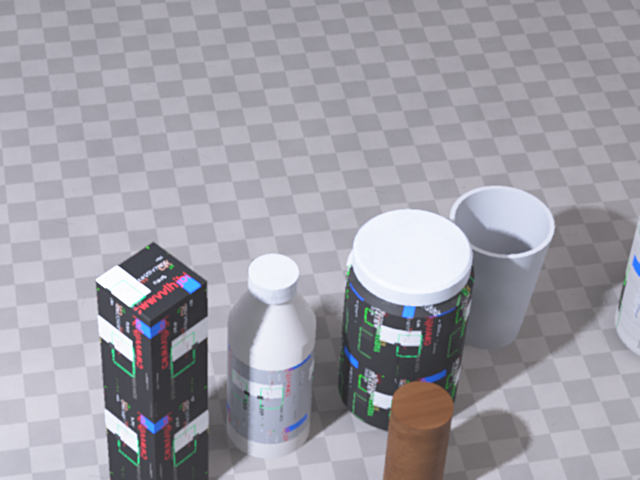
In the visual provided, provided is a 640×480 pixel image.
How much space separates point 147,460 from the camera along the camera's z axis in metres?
1.006

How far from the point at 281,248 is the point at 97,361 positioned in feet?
0.557

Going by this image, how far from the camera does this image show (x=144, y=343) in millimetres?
930

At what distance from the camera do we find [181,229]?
123.6cm

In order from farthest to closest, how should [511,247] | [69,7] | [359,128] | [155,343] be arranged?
[69,7], [359,128], [511,247], [155,343]

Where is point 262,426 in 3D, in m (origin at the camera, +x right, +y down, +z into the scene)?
(-0.037, 0.119, 1.063)

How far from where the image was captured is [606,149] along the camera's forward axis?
1.323 m

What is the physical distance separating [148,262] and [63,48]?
1.599 ft

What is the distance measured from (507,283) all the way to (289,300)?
0.173 m

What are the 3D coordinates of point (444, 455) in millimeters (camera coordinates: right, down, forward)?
(78, 135, 1039)

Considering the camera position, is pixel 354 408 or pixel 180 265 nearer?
pixel 180 265

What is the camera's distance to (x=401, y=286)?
1.013 meters

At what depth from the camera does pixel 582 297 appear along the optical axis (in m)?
1.204

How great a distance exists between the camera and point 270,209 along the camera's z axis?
125.6cm

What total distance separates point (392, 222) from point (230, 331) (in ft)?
0.408

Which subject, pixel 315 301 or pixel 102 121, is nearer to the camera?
pixel 315 301

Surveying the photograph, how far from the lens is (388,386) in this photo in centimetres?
106.9
